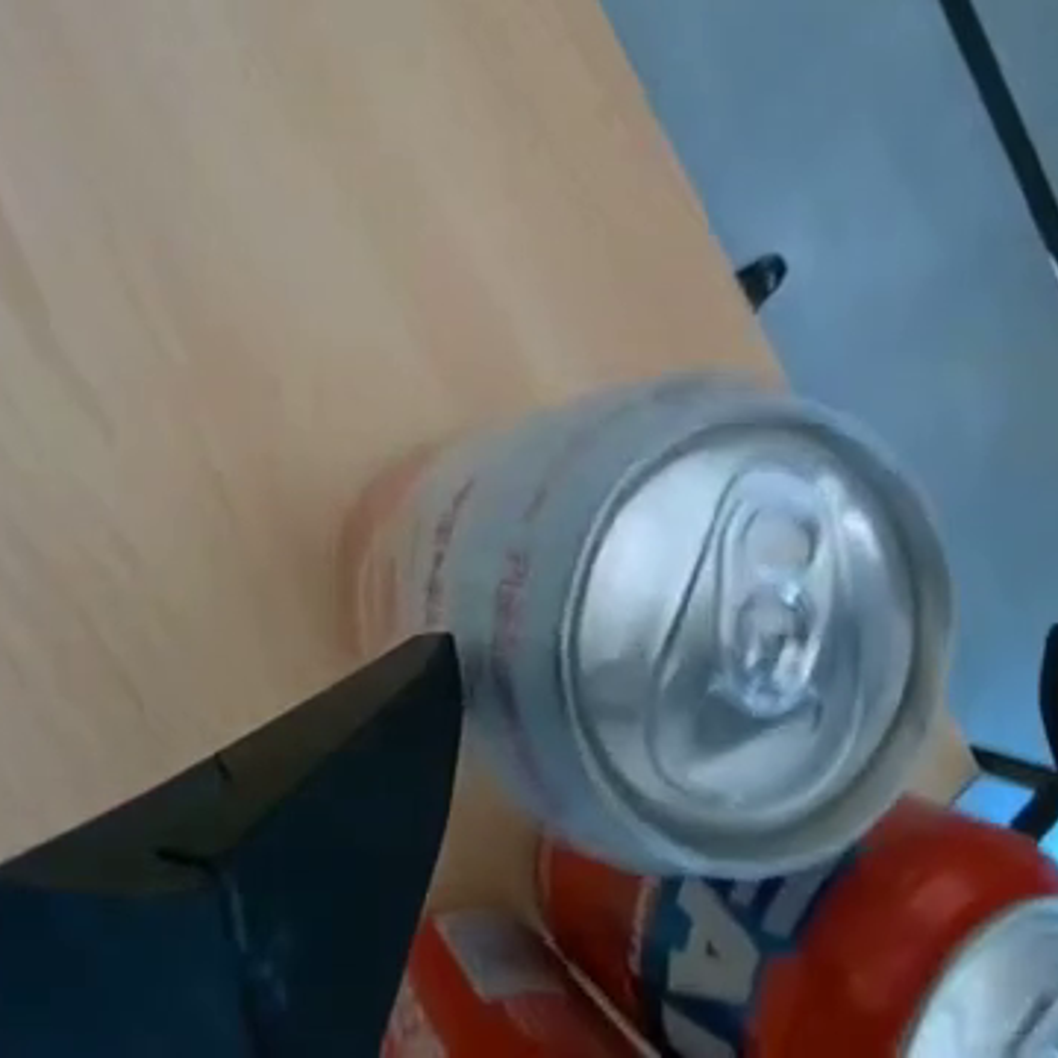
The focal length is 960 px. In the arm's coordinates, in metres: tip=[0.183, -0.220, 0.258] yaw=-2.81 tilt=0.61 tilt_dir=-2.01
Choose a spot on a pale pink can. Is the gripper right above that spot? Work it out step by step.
Pale pink can: pixel (721, 662)
Going straight down, the gripper lands at: (747, 685)
Gap right in the picture ≈ -0.005 m
Gap up in the picture ≈ 0.003 m
Picture right, in the arm's axes = (cos(yaw), sin(yaw)) = (cos(-2.81), sin(-2.81)) = (-0.946, -0.326)
Picture up, in the arm's axes = (-sin(yaw), cos(yaw)) = (0.326, -0.946)
Move = gap right × picture right + gap up × picture up = -0.005 × (-0.946, -0.326) + 0.003 × (0.326, -0.946) = (0.006, -0.001) m
Goal = tip + move = (0.183, -0.220) + (0.006, -0.001) = (0.189, -0.221) m
Length of the move = √(0.006² + (-0.001)²) = 0.006 m
Lined up (within 0.02 m)? 0.006 < 0.02, so yes
